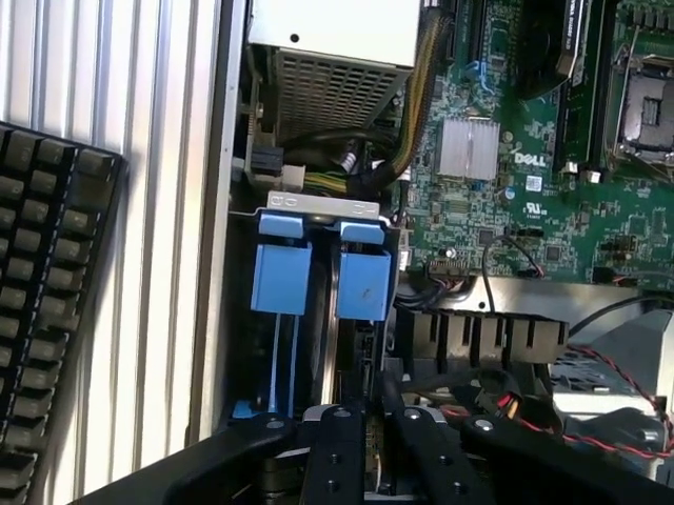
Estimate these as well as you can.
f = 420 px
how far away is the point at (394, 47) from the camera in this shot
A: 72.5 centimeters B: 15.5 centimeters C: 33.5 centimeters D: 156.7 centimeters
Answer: B: 15.5 centimeters
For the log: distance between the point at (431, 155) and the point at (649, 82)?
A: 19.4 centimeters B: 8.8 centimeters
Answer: A: 19.4 centimeters
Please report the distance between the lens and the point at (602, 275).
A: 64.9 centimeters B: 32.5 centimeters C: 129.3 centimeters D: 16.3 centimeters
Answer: B: 32.5 centimeters
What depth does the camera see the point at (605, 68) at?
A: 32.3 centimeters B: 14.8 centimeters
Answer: A: 32.3 centimeters
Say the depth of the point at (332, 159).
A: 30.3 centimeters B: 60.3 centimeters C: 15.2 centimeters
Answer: A: 30.3 centimeters
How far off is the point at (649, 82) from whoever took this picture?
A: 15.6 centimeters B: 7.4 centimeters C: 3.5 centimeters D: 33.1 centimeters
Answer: D: 33.1 centimeters
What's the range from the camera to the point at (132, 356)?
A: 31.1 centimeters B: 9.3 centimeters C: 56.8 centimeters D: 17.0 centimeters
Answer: A: 31.1 centimeters
